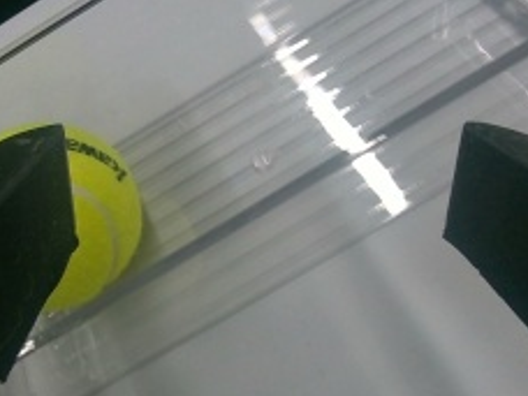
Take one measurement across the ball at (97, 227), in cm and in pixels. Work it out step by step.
Physical size ≈ 5.6 cm
Opposite edges: (89, 300), (107, 143)
Apparent size = √((107 - 89)² + (300 - 143)²) = 158 px
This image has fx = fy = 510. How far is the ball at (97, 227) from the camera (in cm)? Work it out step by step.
Distance = focal length × physical size / apparent size = 510 × 5.6 / 158 = 18.1 cm
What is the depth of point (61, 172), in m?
0.10
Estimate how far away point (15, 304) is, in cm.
7.8
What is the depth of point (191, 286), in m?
0.20
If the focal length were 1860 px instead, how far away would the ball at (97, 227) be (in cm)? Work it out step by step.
Distance = focal length × physical size / apparent size = 1860 × 5.6 / 158 = 65.9 cm
